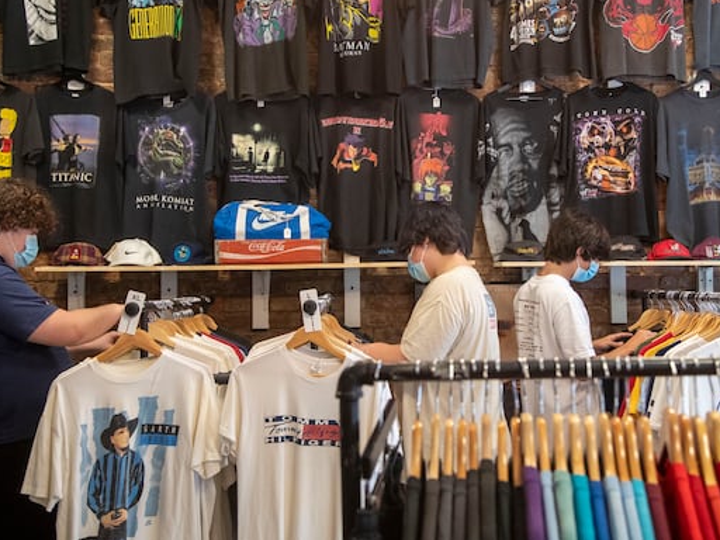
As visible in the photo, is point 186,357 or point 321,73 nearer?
point 186,357

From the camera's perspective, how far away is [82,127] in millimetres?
3912

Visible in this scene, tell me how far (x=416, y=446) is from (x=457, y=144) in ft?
9.04

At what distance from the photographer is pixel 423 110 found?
13.1 ft

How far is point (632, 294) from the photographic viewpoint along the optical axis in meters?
4.08

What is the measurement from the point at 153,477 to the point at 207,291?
199 cm

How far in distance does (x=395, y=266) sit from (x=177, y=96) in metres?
1.51

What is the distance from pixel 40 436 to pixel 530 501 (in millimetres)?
1469

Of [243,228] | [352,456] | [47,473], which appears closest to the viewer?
[352,456]

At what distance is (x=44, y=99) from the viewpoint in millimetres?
3923

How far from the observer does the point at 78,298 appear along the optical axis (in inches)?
153

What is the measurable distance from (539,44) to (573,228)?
4.99 ft

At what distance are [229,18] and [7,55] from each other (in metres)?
1.20

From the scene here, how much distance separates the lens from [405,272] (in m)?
4.15

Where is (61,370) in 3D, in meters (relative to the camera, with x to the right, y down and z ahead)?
(-0.98, 0.33, 2.36)

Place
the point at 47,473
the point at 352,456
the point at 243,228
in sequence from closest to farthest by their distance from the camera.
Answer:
the point at 352,456 < the point at 47,473 < the point at 243,228

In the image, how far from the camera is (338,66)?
388cm

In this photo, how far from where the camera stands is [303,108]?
3.93 metres

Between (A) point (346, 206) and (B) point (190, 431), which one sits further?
(A) point (346, 206)

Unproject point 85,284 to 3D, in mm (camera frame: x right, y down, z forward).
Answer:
(-1517, 81, 3983)

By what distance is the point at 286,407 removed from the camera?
84.8 inches

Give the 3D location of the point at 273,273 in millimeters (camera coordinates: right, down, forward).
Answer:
(-490, 20, 4109)
